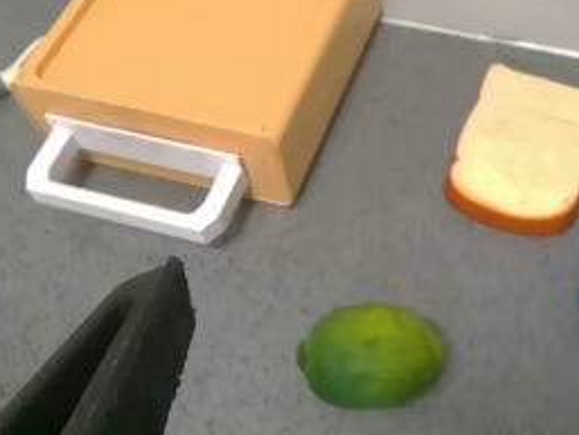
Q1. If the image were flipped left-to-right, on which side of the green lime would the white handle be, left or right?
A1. Right

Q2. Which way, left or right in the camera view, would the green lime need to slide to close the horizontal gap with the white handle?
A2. Left

